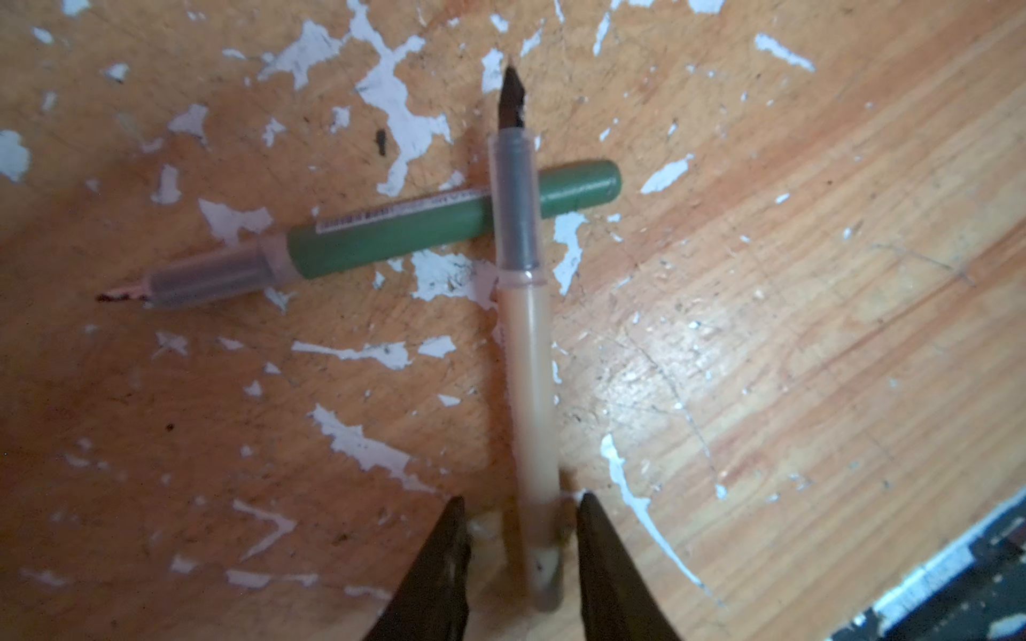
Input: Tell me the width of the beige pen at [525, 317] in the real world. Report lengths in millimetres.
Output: 11 millimetres.
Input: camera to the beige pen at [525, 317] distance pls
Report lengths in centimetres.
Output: 8.3 centimetres.
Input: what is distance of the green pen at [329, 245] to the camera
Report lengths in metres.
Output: 0.082 metres.
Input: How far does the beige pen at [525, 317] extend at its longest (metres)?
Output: 0.127 metres.
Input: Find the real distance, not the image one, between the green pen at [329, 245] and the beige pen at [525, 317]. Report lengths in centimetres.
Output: 4.7 centimetres.
